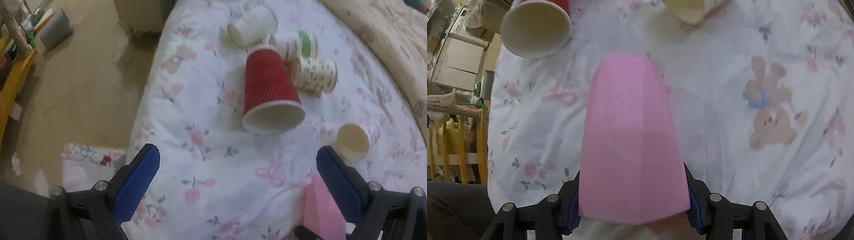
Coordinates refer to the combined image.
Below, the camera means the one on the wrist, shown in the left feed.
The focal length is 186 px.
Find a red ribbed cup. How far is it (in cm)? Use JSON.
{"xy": [268, 87], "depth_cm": 23.6}
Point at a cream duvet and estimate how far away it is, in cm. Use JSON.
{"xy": [386, 20], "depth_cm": 50.6}
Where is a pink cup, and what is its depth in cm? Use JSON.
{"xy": [319, 213], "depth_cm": 18.8}
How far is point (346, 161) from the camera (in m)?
0.280
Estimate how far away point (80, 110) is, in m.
0.675
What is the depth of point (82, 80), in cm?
74.8
